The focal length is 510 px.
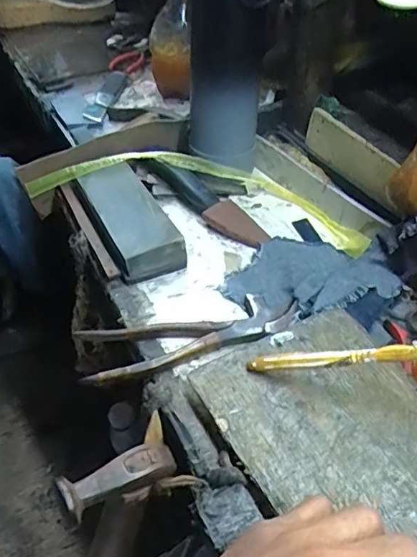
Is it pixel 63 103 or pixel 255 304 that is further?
pixel 63 103

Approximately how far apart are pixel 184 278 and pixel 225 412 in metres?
0.168

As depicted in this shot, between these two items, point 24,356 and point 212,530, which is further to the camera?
point 24,356

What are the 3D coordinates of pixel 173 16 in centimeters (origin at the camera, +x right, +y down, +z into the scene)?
(-5.3, -39.3, 77.0)

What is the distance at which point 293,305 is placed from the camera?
17.89 inches

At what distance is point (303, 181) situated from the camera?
23.42 inches

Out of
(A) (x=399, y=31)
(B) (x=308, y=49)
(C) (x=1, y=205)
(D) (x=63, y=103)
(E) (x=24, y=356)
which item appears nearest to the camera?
(B) (x=308, y=49)

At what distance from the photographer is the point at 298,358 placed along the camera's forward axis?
37.2 centimetres

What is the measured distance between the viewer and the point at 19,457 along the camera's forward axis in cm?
114.9

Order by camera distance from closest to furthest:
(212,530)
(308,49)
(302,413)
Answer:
(212,530), (302,413), (308,49)

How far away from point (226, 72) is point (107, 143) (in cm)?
16.2

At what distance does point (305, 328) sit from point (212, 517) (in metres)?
0.169

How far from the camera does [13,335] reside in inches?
51.24

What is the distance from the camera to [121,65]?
0.912m

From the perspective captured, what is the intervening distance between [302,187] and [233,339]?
0.245 m

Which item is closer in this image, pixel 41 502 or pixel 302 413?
pixel 302 413

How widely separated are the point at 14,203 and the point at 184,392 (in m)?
0.781

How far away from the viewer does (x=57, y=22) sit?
102.0 centimetres

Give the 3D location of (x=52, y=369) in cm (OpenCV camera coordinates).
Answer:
(-43.3, 25.0, 142.5)

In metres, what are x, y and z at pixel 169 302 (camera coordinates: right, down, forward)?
(-0.037, 0.023, 0.480)

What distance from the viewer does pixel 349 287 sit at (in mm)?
461

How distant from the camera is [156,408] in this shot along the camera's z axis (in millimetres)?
394

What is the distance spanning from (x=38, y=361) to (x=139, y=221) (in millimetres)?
1002
